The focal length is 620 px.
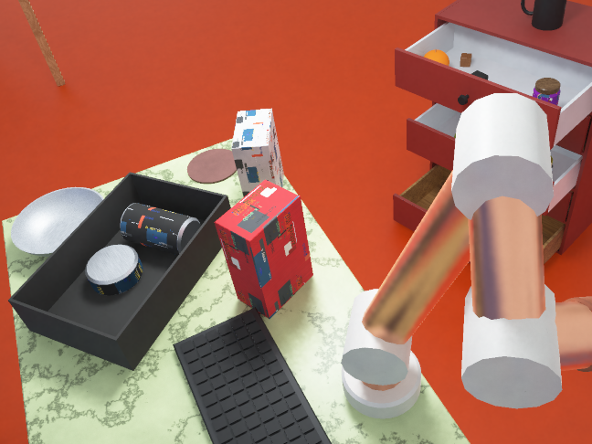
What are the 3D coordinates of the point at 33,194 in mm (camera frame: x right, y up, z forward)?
(-1089, 115, 2588)

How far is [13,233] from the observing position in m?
1.062

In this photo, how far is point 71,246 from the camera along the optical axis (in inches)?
39.06

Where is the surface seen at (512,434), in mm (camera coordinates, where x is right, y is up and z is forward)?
(561, -551, 1606)

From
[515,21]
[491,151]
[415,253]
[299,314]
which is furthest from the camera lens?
[515,21]

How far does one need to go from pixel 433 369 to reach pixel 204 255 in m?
1.021

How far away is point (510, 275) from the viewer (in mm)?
496

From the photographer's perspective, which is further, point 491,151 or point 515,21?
point 515,21

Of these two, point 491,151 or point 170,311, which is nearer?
point 491,151

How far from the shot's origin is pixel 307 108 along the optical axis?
2784mm

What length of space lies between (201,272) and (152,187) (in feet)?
0.641

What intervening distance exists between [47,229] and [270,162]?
0.432m

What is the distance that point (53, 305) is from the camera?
983 millimetres

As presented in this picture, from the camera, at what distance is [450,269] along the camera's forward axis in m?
0.587

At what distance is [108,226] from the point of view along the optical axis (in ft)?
3.480

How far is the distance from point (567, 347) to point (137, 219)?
0.701 metres

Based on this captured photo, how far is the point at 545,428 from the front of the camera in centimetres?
160.7
